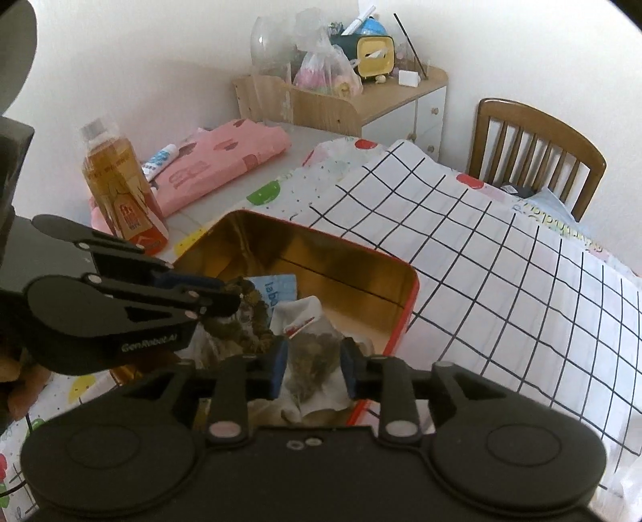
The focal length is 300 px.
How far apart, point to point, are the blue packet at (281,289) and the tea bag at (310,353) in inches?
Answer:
3.4
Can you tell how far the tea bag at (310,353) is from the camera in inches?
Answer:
7.2
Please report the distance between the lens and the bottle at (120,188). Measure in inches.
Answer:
10.3
